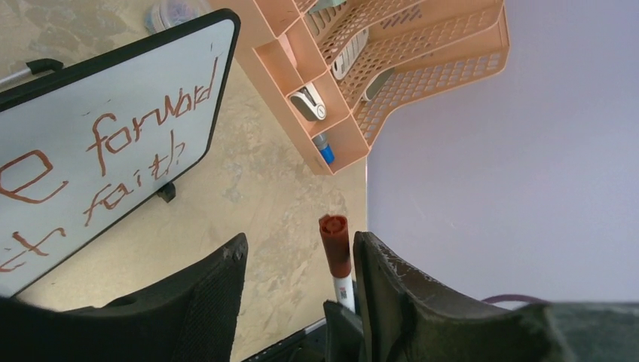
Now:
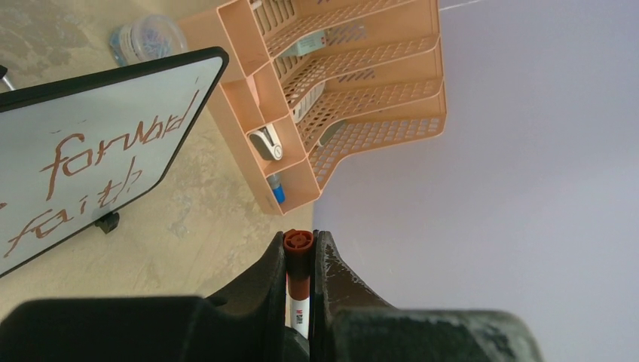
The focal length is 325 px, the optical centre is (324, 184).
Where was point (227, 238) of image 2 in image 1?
[280, 201]
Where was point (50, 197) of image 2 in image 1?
[105, 173]
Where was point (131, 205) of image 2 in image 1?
[185, 175]
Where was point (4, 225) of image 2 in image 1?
[74, 200]
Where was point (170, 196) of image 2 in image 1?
[221, 165]
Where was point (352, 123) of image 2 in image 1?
[401, 72]
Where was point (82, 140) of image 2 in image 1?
[114, 119]
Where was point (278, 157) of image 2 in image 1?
[322, 117]
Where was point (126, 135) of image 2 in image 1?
[156, 110]
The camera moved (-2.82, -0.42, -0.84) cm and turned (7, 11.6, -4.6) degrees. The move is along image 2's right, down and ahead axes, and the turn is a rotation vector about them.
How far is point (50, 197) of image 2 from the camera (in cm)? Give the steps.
Match in image 1: (105, 173)
Lens distortion: small
Corrected for the turn = (105, 173) rotated by (-7, -11.6, 4.6) degrees = (-7, 191)
Parallax in x = -7 - 50 = -57 px
Pixels from centre = -7 - 324 = -331 px
Depth = (focal length × move right - pixels from centre × move ahead) / parallax = (325 × (-2.82) - (-331) × (-0.84)) / (-57) = (-916.5 - 278.04) / (-57) = -1194.54 / (-57) = 21.0 cm
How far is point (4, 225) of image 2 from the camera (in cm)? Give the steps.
Match in image 1: (74, 200)
Lens distortion: small
Corrected for the turn = (74, 200) rotated by (-7, -11.6, 4.6) degrees = (-58, 220)
Parallax in x = -58 - 4 = -62 px
Pixels from centre = -58 - 324 = -382 px
Depth = (focal length × move right - pixels from centre × move ahead) / parallax = (325 × (-2.82) - (-382) × (-0.84)) / (-62) = (-916.5 - 320.88) / (-62) = -1237.38 / (-62) = 20.0 cm
